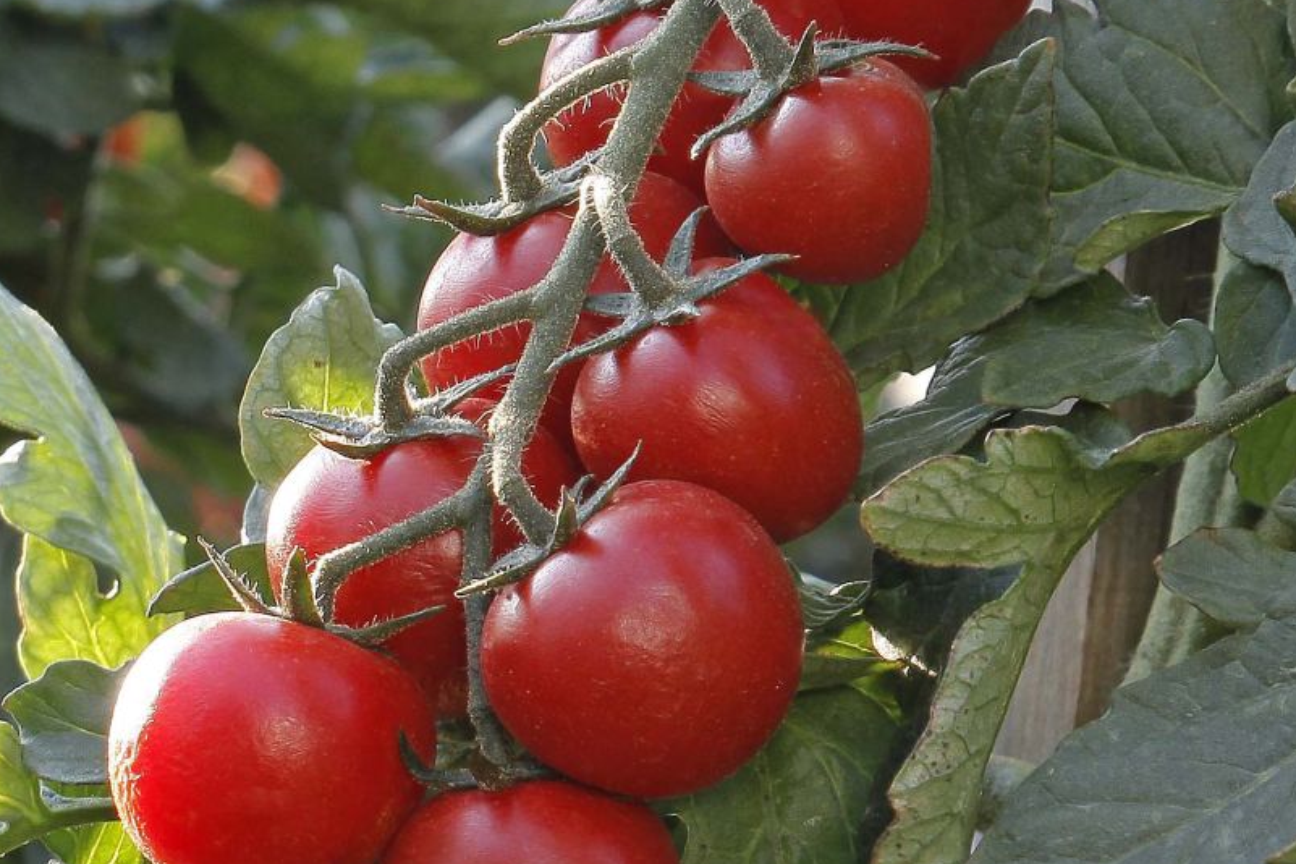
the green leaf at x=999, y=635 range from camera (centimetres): 35.7
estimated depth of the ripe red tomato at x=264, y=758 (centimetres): 34.6
